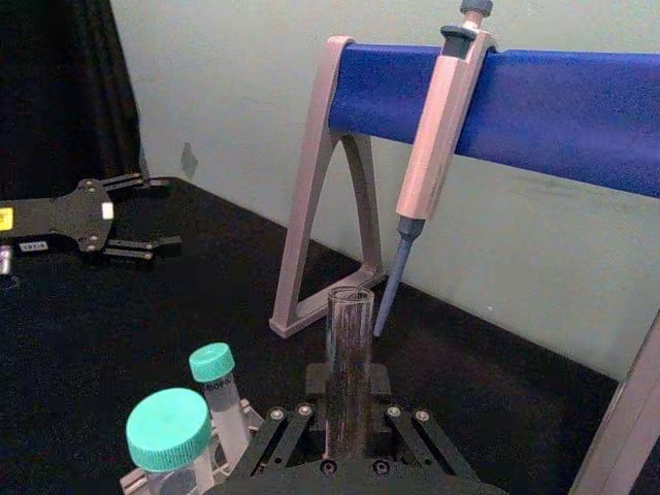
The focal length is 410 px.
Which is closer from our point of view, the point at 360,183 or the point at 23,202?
the point at 23,202

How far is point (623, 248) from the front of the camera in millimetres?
335

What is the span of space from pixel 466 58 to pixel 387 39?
0.21 metres

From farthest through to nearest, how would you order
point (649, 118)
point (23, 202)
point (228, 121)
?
point (228, 121) > point (23, 202) > point (649, 118)

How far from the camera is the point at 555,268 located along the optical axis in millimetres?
378

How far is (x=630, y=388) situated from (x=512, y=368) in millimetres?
161

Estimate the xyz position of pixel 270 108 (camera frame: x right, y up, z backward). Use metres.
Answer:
(-0.082, 0.199, -0.581)

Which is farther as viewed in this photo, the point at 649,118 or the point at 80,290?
the point at 80,290

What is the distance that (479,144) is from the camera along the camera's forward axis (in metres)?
0.26

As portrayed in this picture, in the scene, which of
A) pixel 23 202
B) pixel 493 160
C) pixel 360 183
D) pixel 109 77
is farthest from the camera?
pixel 109 77

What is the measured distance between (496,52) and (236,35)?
0.43 meters

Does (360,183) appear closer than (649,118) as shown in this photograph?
No

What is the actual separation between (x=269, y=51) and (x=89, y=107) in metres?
0.52

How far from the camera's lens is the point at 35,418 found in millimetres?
320

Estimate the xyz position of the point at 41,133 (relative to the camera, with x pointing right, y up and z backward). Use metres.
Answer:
(-0.581, 0.232, -0.816)

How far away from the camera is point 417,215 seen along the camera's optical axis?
27.0cm

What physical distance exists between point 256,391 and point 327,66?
0.28m

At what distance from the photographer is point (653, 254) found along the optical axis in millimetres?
323

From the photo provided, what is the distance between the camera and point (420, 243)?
475 millimetres

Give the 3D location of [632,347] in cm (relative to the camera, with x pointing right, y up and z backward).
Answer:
(26.8, -8.7, -35.3)

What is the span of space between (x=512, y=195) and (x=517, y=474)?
0.776 feet

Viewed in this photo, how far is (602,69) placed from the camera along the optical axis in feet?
0.71

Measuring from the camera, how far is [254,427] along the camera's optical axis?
239 millimetres
